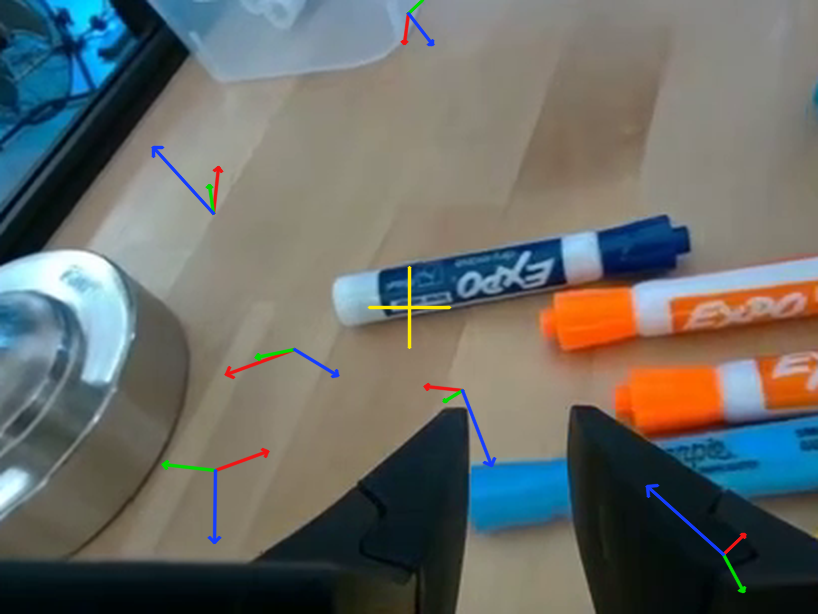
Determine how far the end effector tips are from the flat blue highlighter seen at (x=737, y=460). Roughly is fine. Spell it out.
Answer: Three inches.
